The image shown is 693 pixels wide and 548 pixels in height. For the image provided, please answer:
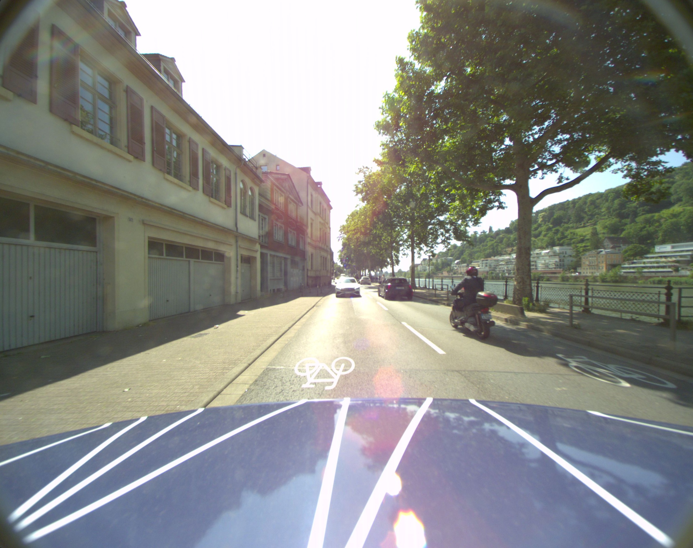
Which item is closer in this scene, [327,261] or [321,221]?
[321,221]

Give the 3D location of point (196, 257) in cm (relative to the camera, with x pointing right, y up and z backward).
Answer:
(-652, 81, -1048)

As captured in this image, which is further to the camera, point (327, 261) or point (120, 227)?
point (327, 261)

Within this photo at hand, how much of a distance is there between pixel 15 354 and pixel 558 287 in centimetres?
1695

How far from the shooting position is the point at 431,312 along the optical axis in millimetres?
10978

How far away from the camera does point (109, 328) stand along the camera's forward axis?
653 cm

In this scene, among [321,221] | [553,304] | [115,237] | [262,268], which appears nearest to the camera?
[115,237]

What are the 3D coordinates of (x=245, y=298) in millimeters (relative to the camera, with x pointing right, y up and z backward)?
(-6406, -1349, -15256)

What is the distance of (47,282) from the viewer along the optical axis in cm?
550

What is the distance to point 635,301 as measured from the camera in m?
7.60

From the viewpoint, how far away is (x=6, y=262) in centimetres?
485

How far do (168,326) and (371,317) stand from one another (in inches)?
277

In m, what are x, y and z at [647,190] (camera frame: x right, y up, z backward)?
(12.28, 3.54, -9.98)

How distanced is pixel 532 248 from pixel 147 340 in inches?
523

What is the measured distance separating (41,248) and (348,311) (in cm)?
925

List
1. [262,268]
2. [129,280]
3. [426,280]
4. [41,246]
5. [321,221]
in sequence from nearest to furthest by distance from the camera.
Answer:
[41,246], [129,280], [262,268], [426,280], [321,221]

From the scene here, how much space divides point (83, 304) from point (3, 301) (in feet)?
4.64

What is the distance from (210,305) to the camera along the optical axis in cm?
1145

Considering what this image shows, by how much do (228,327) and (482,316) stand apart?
24.4 ft

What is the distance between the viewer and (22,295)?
508cm

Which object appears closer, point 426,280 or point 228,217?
point 228,217

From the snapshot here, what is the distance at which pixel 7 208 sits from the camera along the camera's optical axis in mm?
5108

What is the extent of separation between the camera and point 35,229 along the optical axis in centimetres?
525
